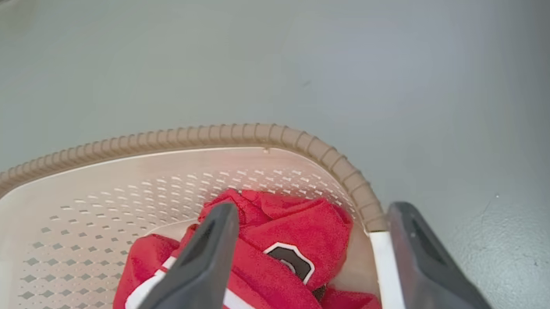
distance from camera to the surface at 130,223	0.291m
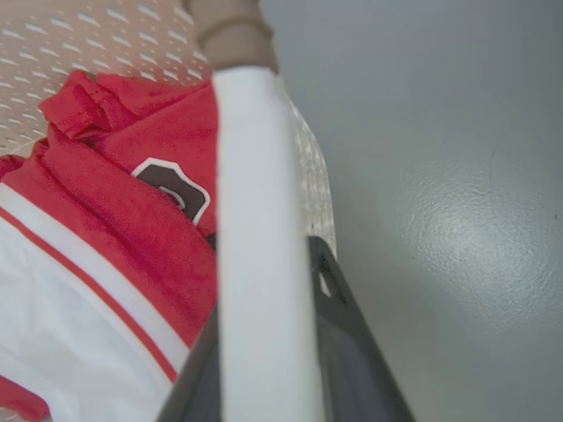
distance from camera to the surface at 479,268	0.173m
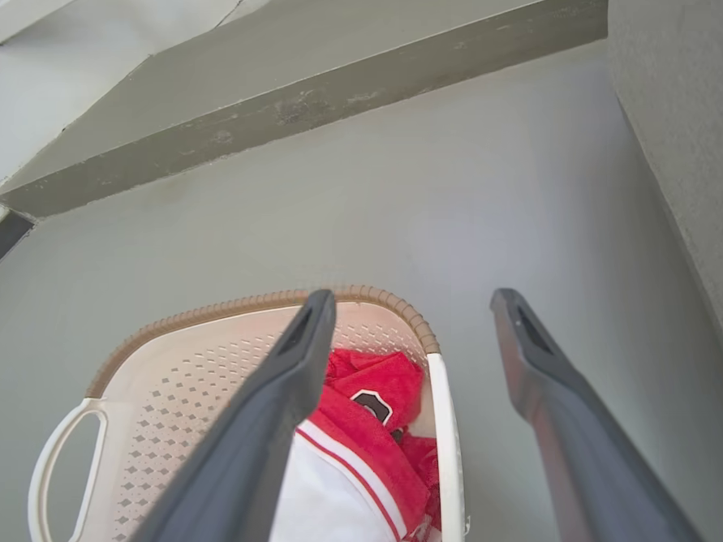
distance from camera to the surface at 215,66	0.620m
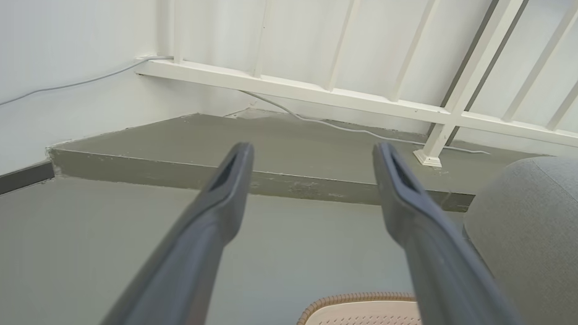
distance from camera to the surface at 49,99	0.586m
